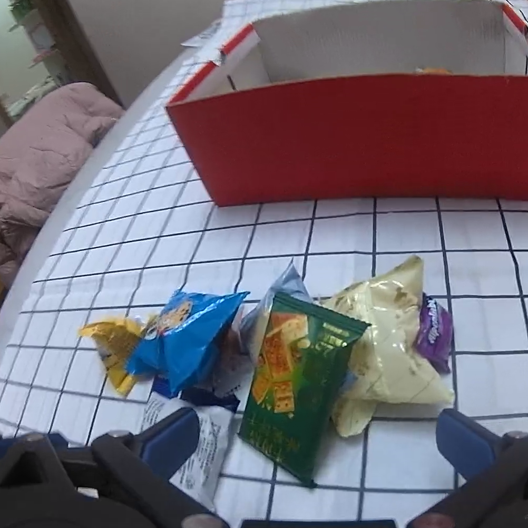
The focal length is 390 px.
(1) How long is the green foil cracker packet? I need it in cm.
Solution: around 8.1 cm
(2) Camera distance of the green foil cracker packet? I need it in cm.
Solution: around 18.2 cm
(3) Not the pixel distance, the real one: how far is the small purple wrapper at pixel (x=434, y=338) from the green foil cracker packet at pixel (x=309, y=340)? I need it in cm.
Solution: around 6.8 cm
